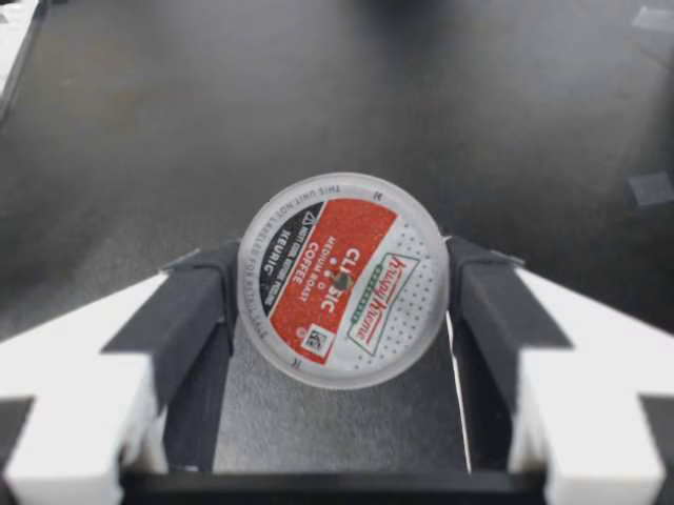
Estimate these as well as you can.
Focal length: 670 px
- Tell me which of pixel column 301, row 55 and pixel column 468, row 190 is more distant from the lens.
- Pixel column 301, row 55
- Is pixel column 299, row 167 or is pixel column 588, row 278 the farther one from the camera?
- Pixel column 299, row 167
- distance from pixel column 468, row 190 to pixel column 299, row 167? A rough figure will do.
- Approximately 4 inches
